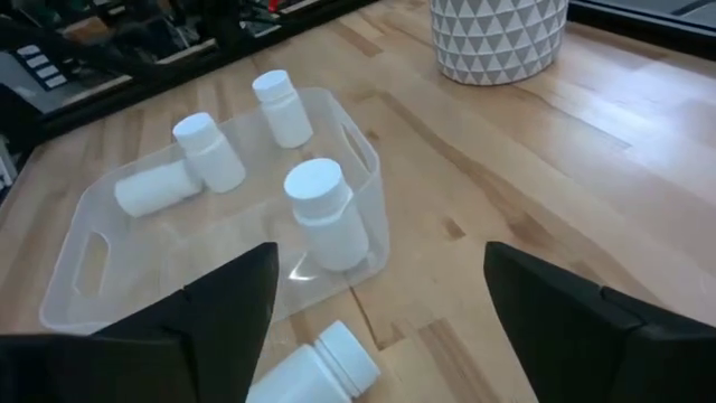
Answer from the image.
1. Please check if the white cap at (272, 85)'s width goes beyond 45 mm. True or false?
false
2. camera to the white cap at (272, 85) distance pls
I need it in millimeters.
339
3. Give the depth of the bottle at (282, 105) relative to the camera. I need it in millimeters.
352
